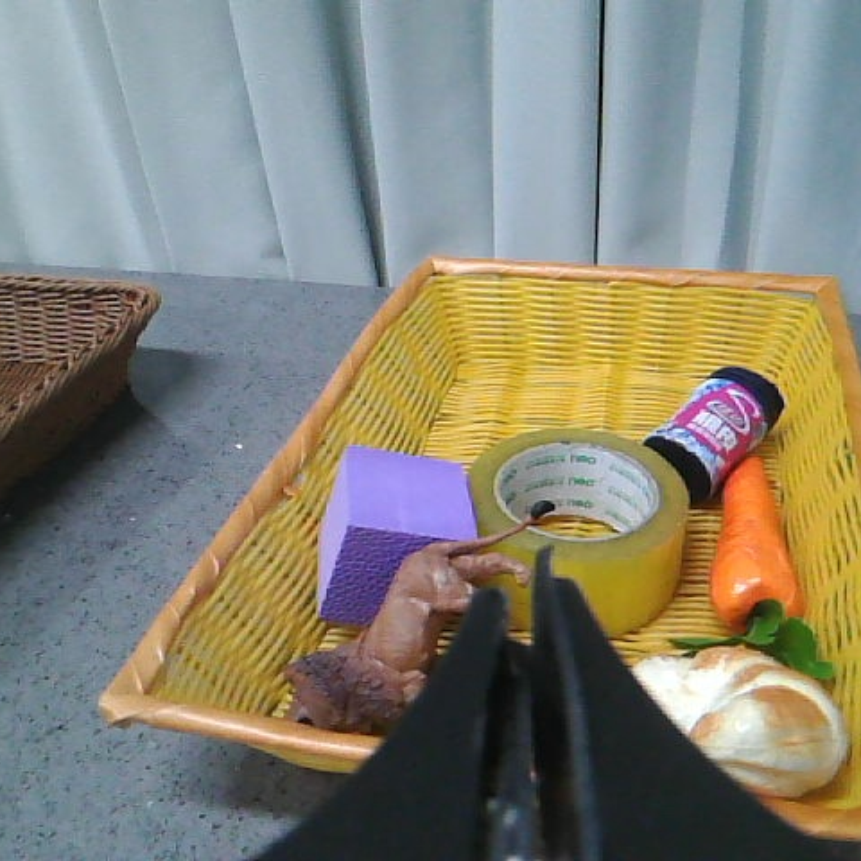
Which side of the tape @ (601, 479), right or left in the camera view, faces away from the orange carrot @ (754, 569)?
left
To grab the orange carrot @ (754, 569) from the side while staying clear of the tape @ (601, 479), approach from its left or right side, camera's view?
right
